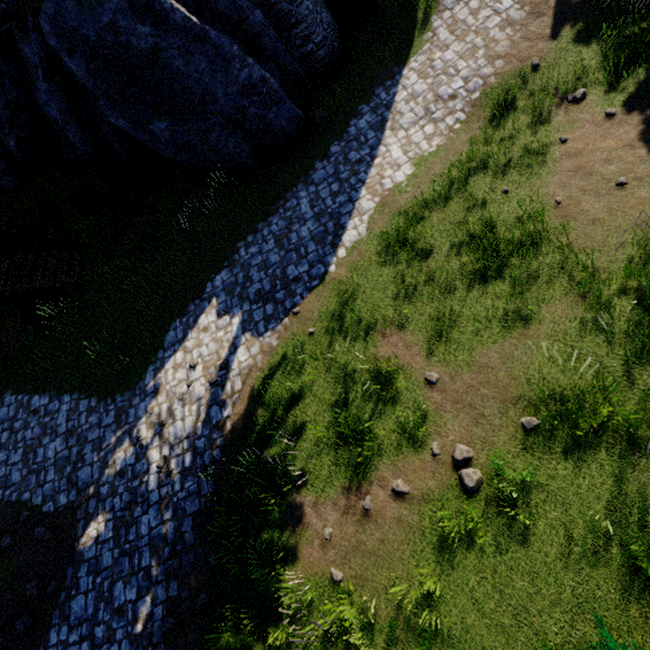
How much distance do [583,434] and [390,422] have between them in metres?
2.96

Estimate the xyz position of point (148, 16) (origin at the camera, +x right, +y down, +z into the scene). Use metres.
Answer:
(-4.11, -7.14, 9.52)

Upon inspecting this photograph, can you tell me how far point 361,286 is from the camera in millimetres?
9733

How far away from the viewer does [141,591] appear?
329 inches

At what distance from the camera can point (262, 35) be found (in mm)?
12498

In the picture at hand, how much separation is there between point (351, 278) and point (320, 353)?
199 centimetres

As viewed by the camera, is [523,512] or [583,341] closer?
[523,512]

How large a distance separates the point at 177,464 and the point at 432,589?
5.73m

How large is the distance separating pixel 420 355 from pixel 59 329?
10.6 meters

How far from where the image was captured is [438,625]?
6.04 m

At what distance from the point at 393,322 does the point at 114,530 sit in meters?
7.56

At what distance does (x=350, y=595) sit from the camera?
22.6 feet

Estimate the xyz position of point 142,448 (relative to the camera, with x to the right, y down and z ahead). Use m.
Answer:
(-4.36, 2.93, 10.04)

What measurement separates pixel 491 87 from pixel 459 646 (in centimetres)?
1151

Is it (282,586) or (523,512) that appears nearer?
(523,512)

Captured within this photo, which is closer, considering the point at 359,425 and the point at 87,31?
the point at 359,425

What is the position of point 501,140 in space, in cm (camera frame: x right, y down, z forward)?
(407, -429, 1009)

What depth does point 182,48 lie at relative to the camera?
1019 cm

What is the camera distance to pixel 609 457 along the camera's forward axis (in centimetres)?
651

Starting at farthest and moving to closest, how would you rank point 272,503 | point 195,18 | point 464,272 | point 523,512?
point 195,18 → point 464,272 → point 272,503 → point 523,512

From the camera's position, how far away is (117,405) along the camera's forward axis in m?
11.0

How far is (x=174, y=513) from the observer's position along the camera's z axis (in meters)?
8.87

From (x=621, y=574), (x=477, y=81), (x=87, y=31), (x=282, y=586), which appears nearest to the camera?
(x=621, y=574)
